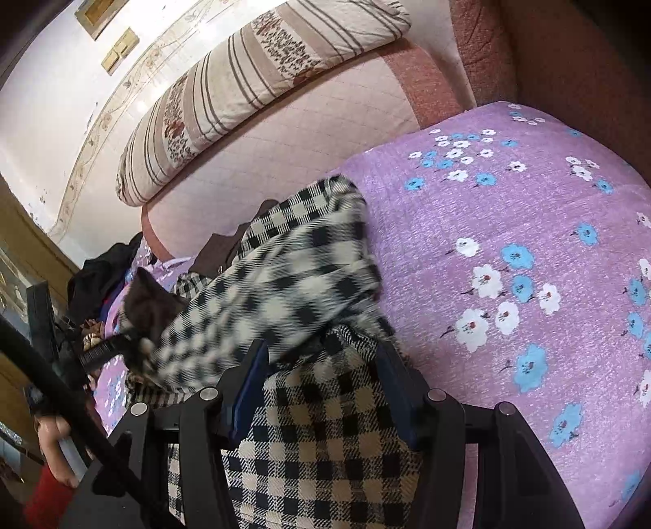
What's the camera depth reading for the surface at [416, 269] (mm)?
186 millimetres.
Can you measure the surface at [257, 231] to the surface at [274, 77] (mm)?
281 millimetres.
Distance of the surface at [298, 95] relative to the surface at [414, 215] (mm)?
309 millimetres.
How far from the camera would you say the surface at [298, 95] is (mm)?
343 millimetres.
For this image, determine the depth of the surface at [414, 215]. (in mm)
222 millimetres.
Find the distance between the surface at [274, 77] and the camera. (in mm)
311 millimetres.
So how far away from us is the surface at [143, 198] in this picture (mm)?
465 millimetres.
Looking at this photo, what's the depth of the surface at [232, 465] (mm)?
152 millimetres.
